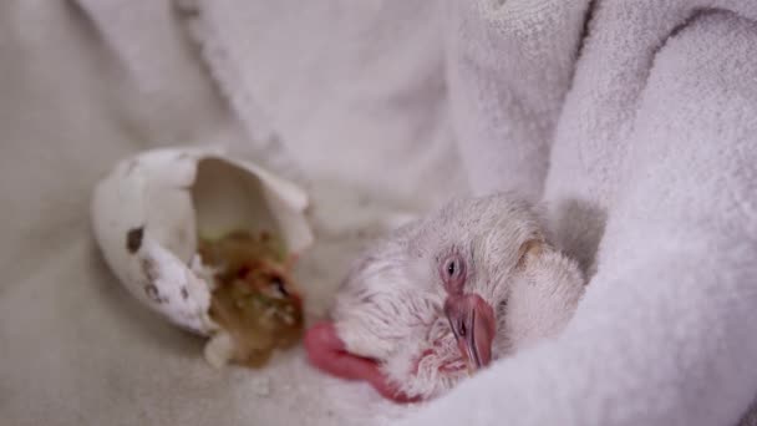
Prompt: Work out how far the broken eggshell at 176,219 is from the camera's viewpoint.
Response: Approximately 13.9 inches

Prompt: Under 8 inches from the camera, the spot at pixel 14,351?
Response: No

Prompt: In this photo, does the chick's body at 456,294 lie less than 20 inches from the point the shot was taken from?
Response: Yes

Prompt: distance camera the spot at pixel 98,143
Response: Approximately 15.5 inches

Prompt: Checking: how far is the broken eggshell at 176,219 from the chick's body at 456,294?
Response: Approximately 3.8 inches

Prompt: Tell me: the spot at pixel 640,260 or the spot at pixel 289,241, which is nearer the camera?
Response: The spot at pixel 640,260

